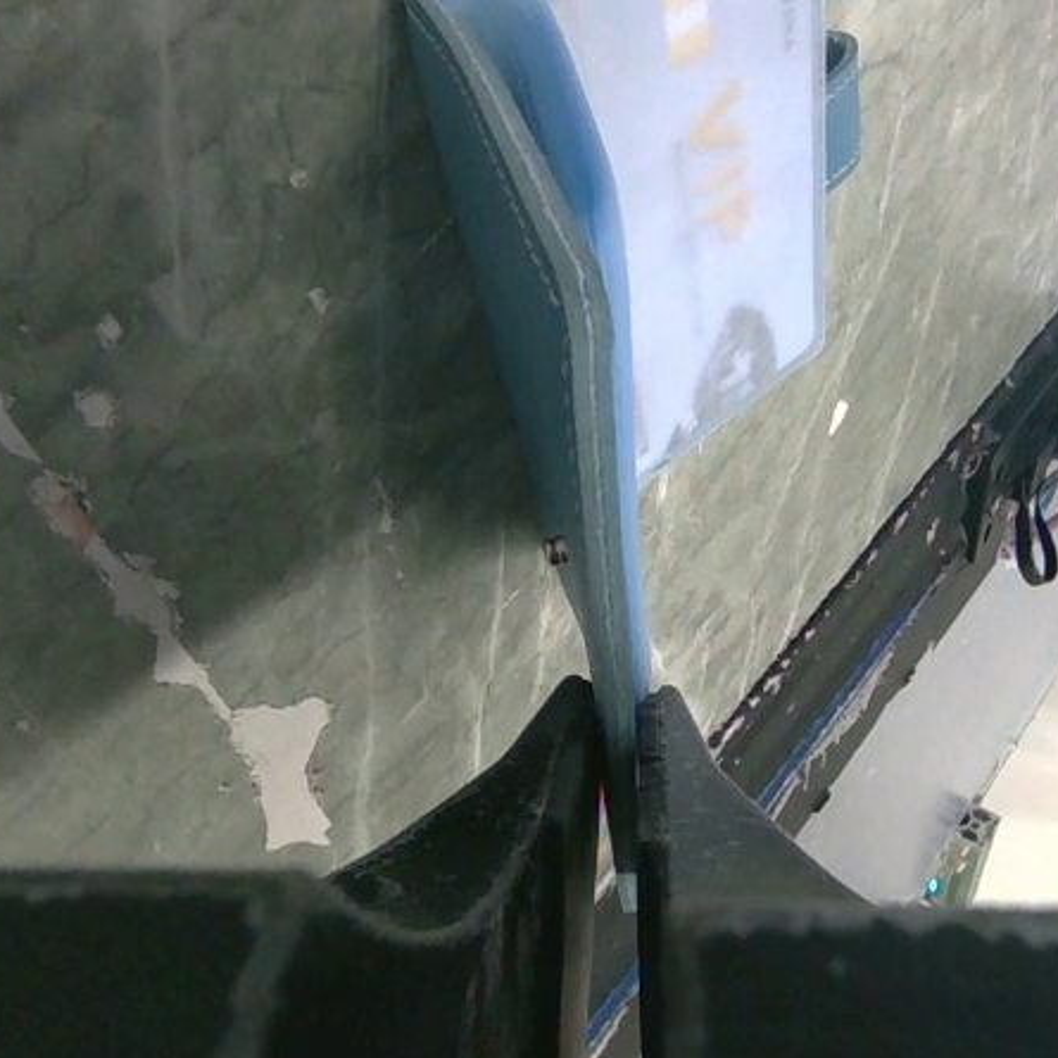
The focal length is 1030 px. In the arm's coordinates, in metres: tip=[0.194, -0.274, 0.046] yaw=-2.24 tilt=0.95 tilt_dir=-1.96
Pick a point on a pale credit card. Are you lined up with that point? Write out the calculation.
Pale credit card: pixel (702, 70)
Spot straight below the gripper: (417, 582)
Gap right in the picture ≈ 0.056 m
Gap up in the picture ≈ 0.071 m
Picture right, in the arm's axes = (cos(yaw), sin(yaw)) = (cos(-2.24), sin(-2.24)) = (-0.620, -0.784)
Picture up, in the arm's axes = (-sin(yaw), cos(yaw)) = (0.784, -0.620)
Move = gap right × picture right + gap up × picture up = 0.056 × (-0.620, -0.784) + 0.071 × (0.784, -0.620) = (0.021, -0.088) m
New position = tip + move = (0.194, -0.274) + (0.021, -0.088) = (0.215, -0.362) m
Length of the move = √(0.021² + (-0.088)²) = 0.090 m
Lined up (within 0.02 m)? 0.090 ≥ 0.02, so no
